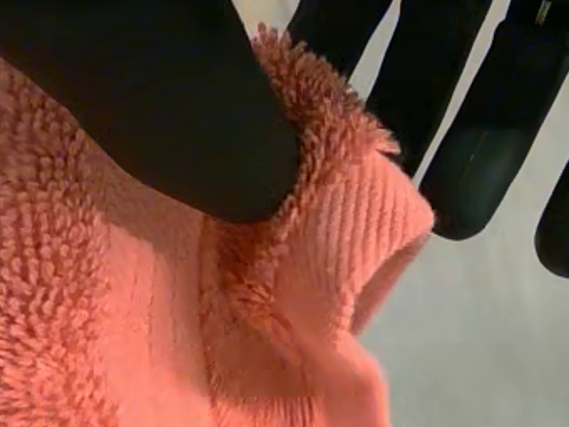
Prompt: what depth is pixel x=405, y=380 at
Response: 59 centimeters

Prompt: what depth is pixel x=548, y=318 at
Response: 58 centimeters

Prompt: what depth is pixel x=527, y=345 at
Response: 57 centimeters

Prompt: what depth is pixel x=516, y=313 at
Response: 59 centimeters

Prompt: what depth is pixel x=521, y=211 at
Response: 64 centimeters

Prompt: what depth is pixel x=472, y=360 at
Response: 58 centimeters

